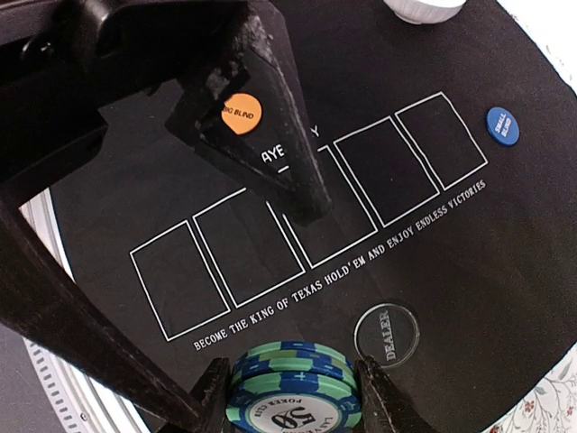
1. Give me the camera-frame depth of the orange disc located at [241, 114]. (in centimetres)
The orange disc located at [241, 114] sits about 30 cm away.
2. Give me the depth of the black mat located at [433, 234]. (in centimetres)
The black mat located at [433, 234] sits about 27 cm away.
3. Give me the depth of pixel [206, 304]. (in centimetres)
Pixel [206, 304] sits about 27 cm away.
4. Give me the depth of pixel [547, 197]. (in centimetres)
Pixel [547, 197] sits about 27 cm away.
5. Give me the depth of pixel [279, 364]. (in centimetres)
Pixel [279, 364] sits about 7 cm away.
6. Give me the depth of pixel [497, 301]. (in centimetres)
Pixel [497, 301] sits about 26 cm away.
